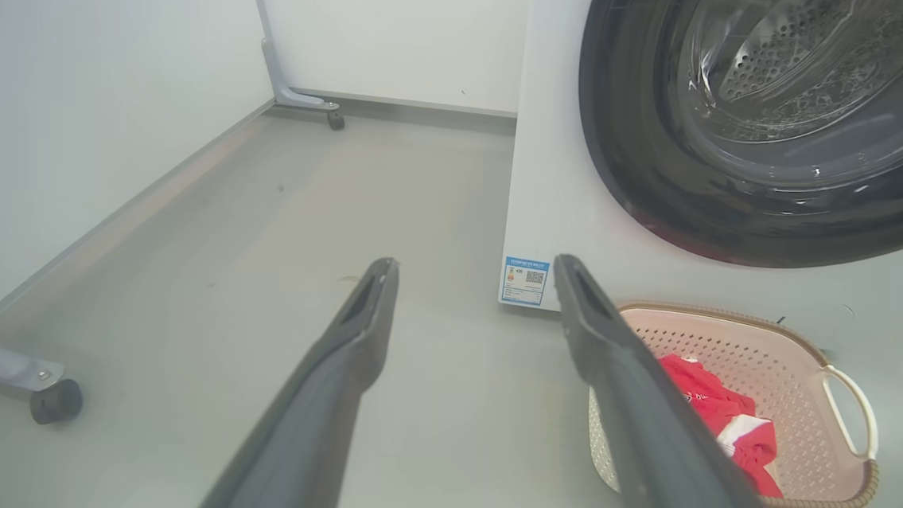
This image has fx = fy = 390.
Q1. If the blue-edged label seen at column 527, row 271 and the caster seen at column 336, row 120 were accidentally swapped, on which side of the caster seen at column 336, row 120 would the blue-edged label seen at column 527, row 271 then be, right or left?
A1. Left

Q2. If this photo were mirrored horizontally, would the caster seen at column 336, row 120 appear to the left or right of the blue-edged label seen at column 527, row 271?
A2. Right

